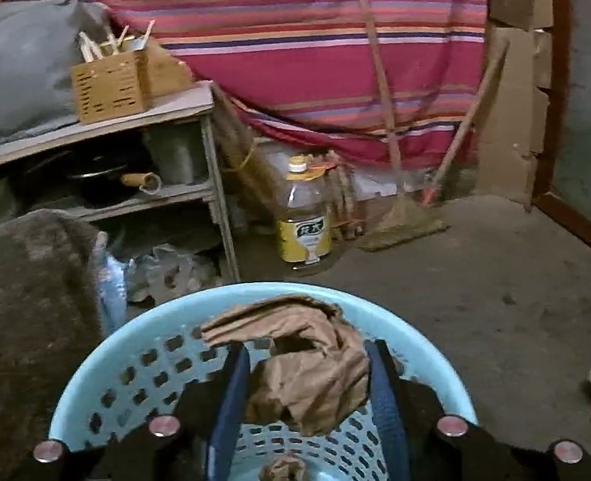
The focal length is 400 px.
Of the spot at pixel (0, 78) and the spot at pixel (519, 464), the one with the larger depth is the spot at pixel (0, 78).
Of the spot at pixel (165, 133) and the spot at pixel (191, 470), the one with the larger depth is the spot at pixel (165, 133).
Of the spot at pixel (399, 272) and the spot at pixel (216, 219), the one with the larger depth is the spot at pixel (399, 272).
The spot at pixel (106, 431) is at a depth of 23.3 cm.
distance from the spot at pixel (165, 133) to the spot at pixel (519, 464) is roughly 89.9 cm
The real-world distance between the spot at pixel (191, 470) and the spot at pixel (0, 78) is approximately 98.8 cm.
